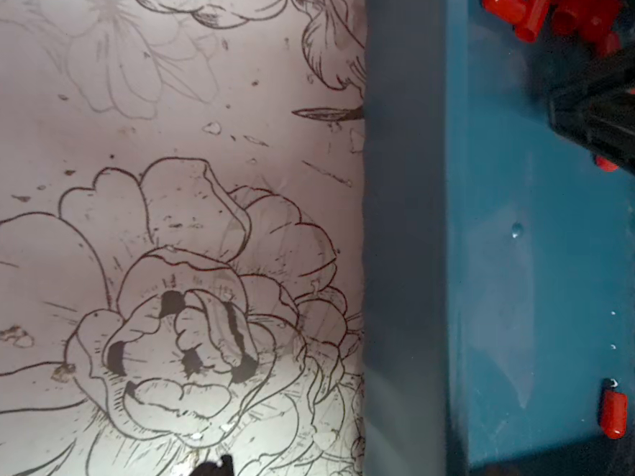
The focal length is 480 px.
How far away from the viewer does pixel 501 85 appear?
0.180 meters

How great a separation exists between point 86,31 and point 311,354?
10.7 cm

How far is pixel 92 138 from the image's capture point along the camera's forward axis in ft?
0.434

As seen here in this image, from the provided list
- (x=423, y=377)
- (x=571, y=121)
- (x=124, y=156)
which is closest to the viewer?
(x=423, y=377)

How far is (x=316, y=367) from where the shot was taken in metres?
0.156

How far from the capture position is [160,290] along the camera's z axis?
13.9cm

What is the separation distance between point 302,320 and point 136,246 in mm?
52

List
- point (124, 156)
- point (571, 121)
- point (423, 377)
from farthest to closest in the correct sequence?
point (571, 121) → point (124, 156) → point (423, 377)

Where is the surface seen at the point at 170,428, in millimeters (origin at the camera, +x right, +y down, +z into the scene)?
(-40, 49, 141)

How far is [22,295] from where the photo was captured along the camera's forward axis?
0.419 ft

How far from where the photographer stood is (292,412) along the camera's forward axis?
0.504 feet

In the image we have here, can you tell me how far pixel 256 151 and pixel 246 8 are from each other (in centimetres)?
4.1

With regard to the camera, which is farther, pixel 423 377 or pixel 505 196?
pixel 505 196

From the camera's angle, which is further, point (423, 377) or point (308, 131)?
point (308, 131)

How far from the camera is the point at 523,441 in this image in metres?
0.186

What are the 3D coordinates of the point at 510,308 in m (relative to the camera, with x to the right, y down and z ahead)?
(0.075, 0.025, 0.183)

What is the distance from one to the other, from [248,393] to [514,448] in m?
0.108

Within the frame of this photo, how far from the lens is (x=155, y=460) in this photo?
140 mm

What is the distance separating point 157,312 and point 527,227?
5.40 inches

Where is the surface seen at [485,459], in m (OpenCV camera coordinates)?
(0.063, 0.077, 0.179)

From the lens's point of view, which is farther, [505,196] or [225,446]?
[505,196]

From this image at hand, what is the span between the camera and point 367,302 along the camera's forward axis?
0.154 m

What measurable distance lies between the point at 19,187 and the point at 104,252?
0.081ft
